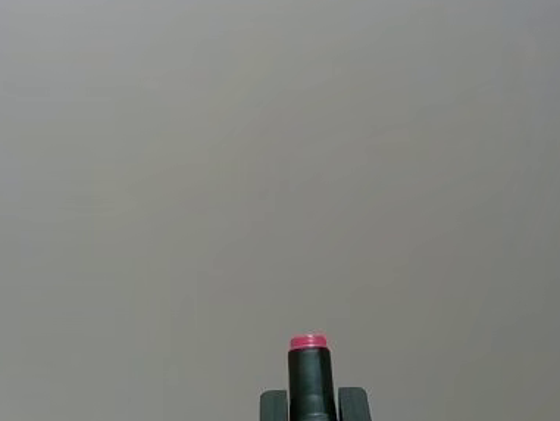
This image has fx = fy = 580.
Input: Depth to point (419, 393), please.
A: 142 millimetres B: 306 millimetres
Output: B
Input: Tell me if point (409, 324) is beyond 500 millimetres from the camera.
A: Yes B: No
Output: B
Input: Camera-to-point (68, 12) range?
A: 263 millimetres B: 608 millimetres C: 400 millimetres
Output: C
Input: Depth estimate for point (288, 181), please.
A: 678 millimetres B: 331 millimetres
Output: B
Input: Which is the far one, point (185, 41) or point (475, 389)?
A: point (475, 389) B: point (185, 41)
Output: B
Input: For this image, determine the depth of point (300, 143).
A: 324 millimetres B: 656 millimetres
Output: A
